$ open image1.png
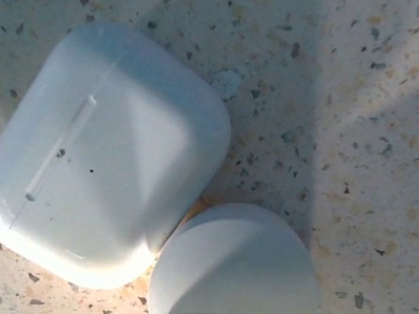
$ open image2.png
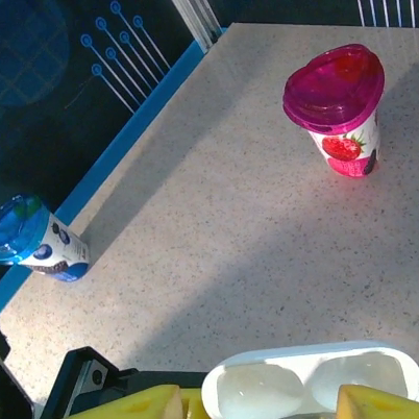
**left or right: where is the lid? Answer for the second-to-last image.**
left

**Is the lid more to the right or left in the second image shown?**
right

